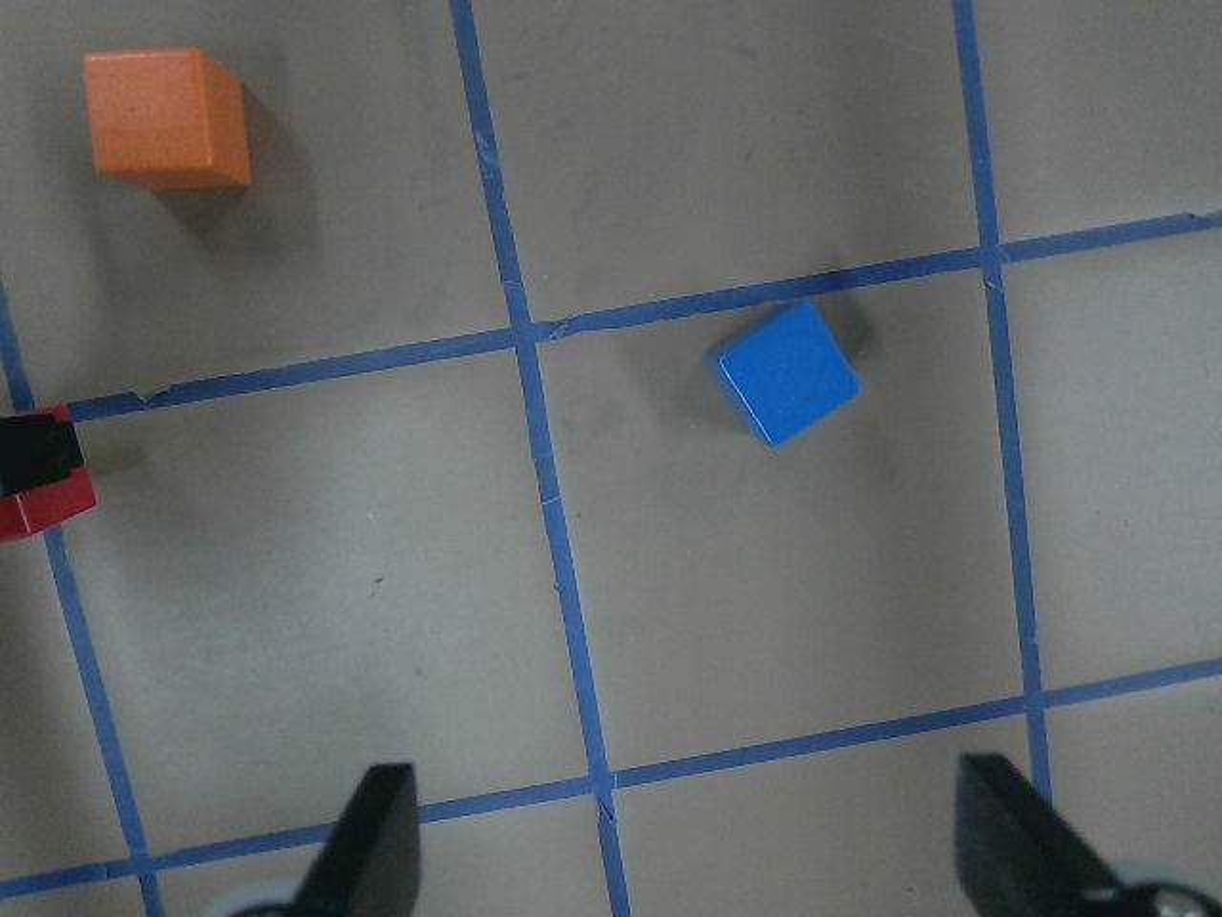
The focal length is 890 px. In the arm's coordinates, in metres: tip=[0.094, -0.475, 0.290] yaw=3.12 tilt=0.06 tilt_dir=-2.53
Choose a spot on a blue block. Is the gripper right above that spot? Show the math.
Blue block: at (787, 373)
Spot straight below the gripper: (612, 528)
Error right in the image ≈ 0.078 m
Error up in the image ≈ 0.076 m
Image right, in the arm's axes = (cos(yaw), sin(yaw)) = (cos(3.12), sin(3.12)) = (-1.000, 0.022)
Image up, in the arm's axes = (-sin(yaw), cos(yaw)) = (-0.022, -1.000)
Move = error right · image right + error up · image up = 0.078 · (-1.000, 0.022) + 0.076 · (-0.022, -1.000) = (-0.080, -0.074) m
Goal = tip + move = (0.094, -0.475) + (-0.080, -0.074) = (0.014, -0.549) m
Length of the move = √((-0.080)² + (-0.074)²) = 0.109 m
Lined up (within 0.02 m)? 0.109 ≥ 0.02, so no
